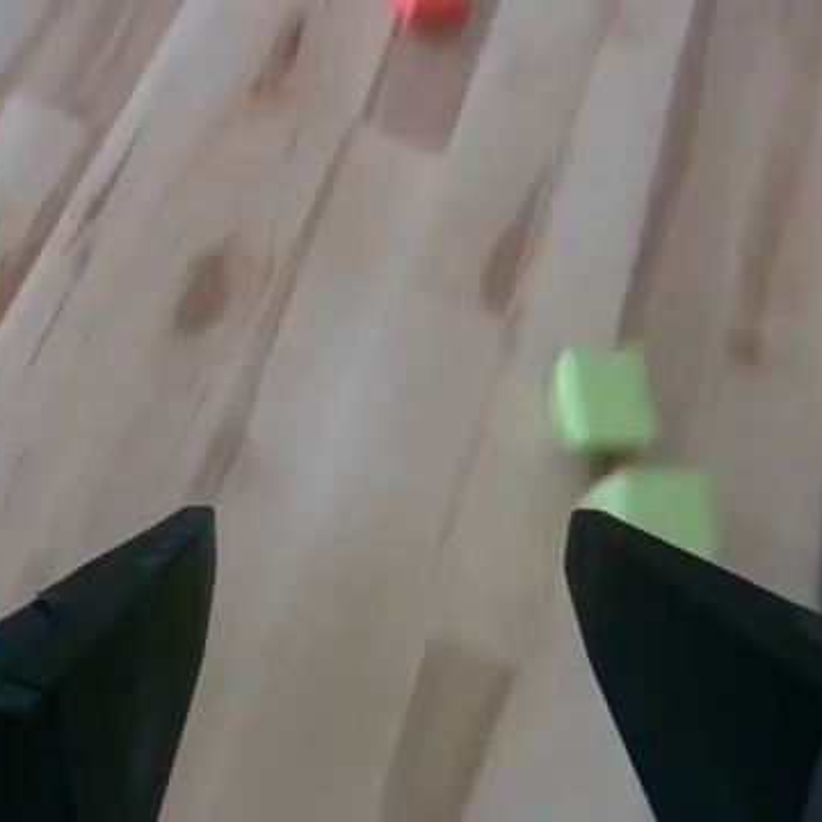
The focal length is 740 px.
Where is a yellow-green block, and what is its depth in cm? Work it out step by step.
Location: (656, 498)
Endpoints: (609, 477), (714, 520)
Apparent size = sqrt((714 - 609)**2 + (520 - 477)**2) = 113 px
Real size ~ 3.6 cm
Distance from the camera = focal length * real size / apparent size = 740 * 3.6 / 113 = 23.6 cm
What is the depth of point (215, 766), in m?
0.228
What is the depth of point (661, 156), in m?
0.321
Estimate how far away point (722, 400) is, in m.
0.284
